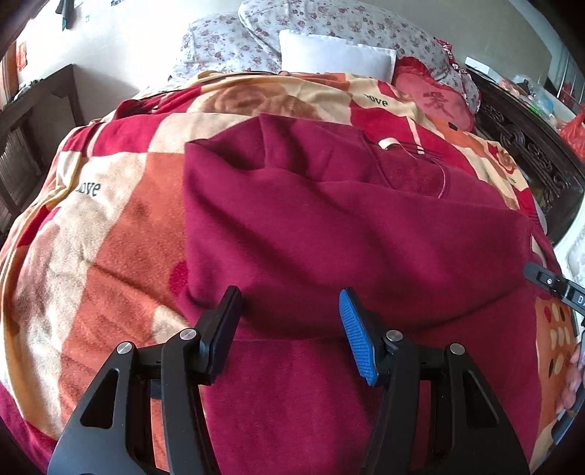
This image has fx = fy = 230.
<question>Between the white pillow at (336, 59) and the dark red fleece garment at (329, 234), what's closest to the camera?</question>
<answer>dark red fleece garment</answer>
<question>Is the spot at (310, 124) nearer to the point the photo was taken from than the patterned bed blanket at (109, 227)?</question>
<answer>no</answer>
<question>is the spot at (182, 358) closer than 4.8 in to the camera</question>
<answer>yes</answer>
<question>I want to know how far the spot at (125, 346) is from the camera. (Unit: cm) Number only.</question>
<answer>6.3</answer>
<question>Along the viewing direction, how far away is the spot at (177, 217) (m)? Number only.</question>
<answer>0.180</answer>
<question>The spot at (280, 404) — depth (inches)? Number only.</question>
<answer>4.2</answer>
